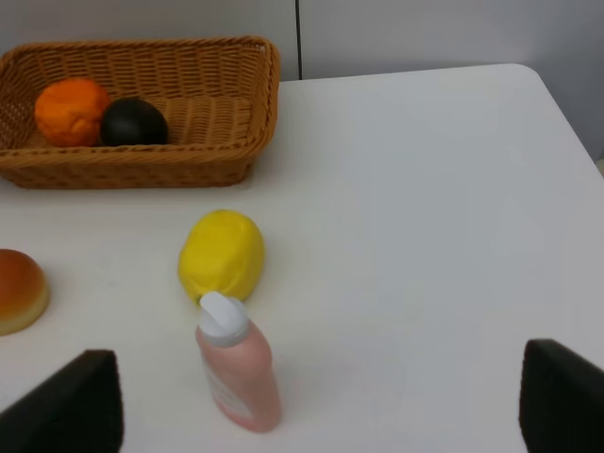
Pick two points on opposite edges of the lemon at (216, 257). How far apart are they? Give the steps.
Actual span ≈ 6.7 cm
Edges: (179, 257), (263, 257)
Apparent span = 263 - 179 = 84 px
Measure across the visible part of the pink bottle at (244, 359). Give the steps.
Actual span ≈ 4.3 cm
Edges: (205, 370), (271, 353)
Apparent span = √((271 - 205)² + (370 - 353)²) = 68 px
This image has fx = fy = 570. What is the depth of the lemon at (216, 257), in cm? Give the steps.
Depth = focal length · actual span / apparent span = 570 · 6.7 / 84 = 45.5 cm
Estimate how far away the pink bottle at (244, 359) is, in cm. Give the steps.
Depth = focal length · actual span / apparent span = 570 · 4.3 / 68 = 36.0 cm
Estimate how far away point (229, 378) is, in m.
0.34
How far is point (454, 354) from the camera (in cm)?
43.7
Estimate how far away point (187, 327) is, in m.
0.46
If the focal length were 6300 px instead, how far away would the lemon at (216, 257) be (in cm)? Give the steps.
Depth = focal length · actual span / apparent span = 6300 · 6.7 / 84 = 502.5 cm
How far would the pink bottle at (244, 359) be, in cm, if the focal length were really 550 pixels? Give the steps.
Depth = focal length · actual span / apparent span = 550 · 4.3 / 68 = 34.8 cm
